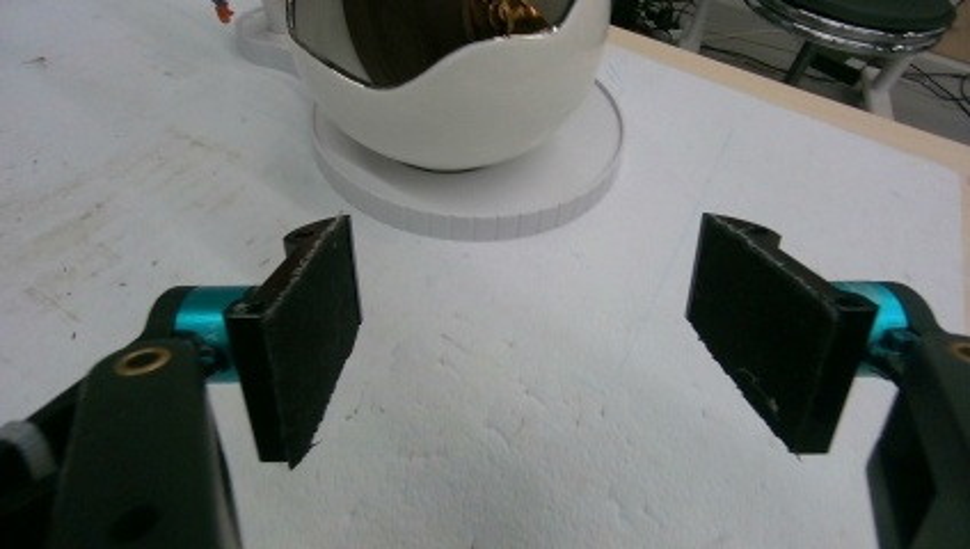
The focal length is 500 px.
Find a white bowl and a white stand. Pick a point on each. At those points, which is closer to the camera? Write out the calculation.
White bowl: at (456, 120), depth ≈ 18.2 cm
White stand: at (506, 200), depth ≈ 22.5 cm
Comparison: 18.2 < 22.5
Closer to the camera: white bowl
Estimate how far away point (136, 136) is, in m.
0.25
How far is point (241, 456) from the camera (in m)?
0.16
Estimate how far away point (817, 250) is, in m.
0.24
